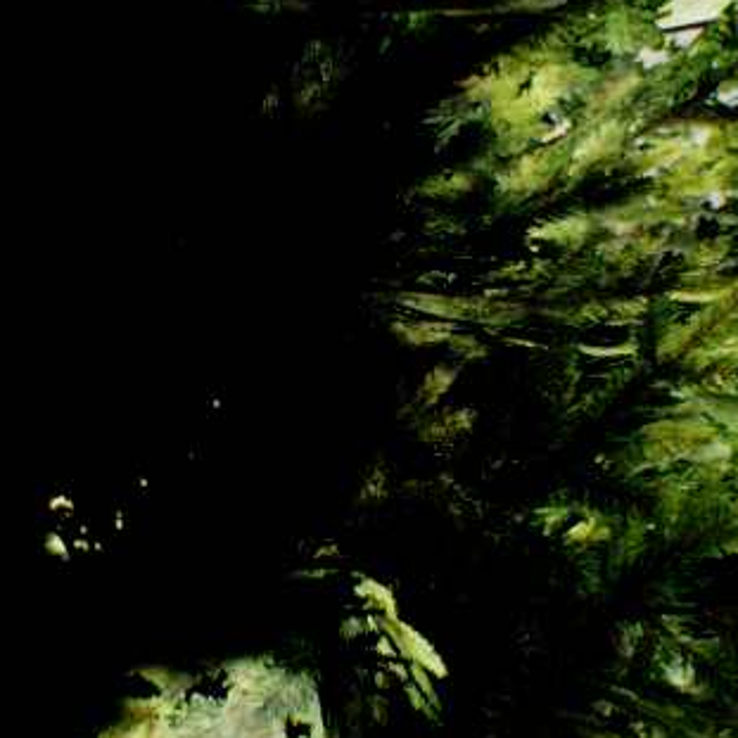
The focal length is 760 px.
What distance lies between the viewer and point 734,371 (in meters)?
1.22

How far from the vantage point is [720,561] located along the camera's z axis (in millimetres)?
2459

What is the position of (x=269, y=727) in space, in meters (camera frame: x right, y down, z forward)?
(-0.20, 0.70, 1.46)

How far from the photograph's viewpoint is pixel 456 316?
2.63 m

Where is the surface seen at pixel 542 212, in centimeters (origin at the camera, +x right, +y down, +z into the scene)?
(38, -36, 182)

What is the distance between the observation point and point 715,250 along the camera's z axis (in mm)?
2312

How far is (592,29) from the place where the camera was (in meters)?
2.72

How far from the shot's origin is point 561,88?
1.46 metres

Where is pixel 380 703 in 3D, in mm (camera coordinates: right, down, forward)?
(15, 862, 1979)

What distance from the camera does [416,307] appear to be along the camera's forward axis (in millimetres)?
2622

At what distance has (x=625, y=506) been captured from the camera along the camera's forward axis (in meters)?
1.33

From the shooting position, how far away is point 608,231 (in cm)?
232
